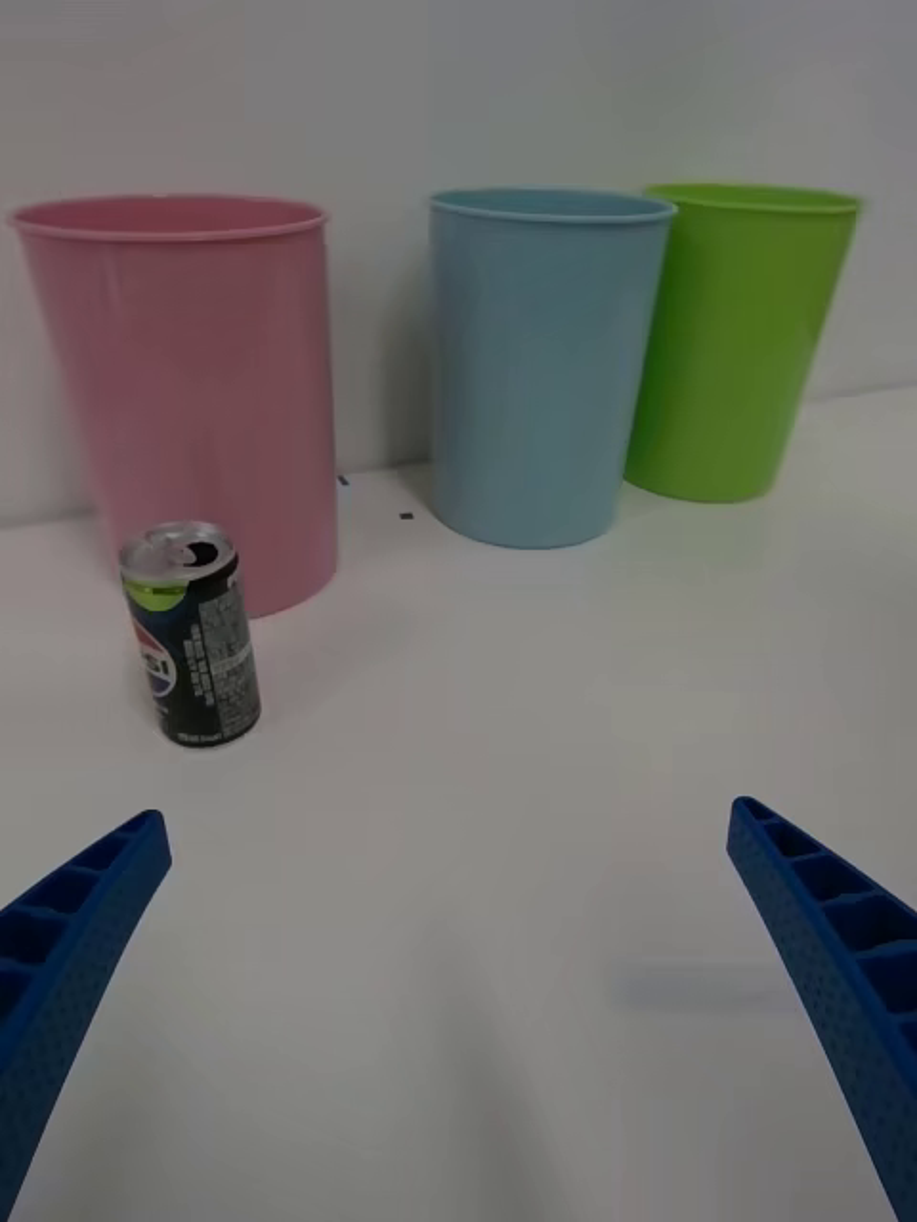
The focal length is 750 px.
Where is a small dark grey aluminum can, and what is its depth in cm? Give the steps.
Position in the image: (191, 636)
Edge pixels: (172, 524), (208, 746)
Apparent span = sqrt((208 - 172)**2 + (746 - 524)**2) = 225 px
True span ~ 11.1 cm
Depth = focal length * true span / apparent span = 750 * 11.1 / 225 = 37.0 cm
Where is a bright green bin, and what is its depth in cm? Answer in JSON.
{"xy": [740, 338], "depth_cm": 55.5}
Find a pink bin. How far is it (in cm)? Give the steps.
Position in the image: (180, 390)
Edge pixels: (71, 412), (333, 399)
Apparent span = sqrt((333 - 71)**2 + (412 - 399)**2) = 262 px
True span ~ 14.6 cm
Depth = focal length * true span / apparent span = 750 * 14.6 / 262 = 41.8 cm
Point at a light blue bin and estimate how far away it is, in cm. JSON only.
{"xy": [541, 359], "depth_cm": 48.1}
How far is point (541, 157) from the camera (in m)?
0.570
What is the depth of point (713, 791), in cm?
35.5
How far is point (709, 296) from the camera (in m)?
0.545
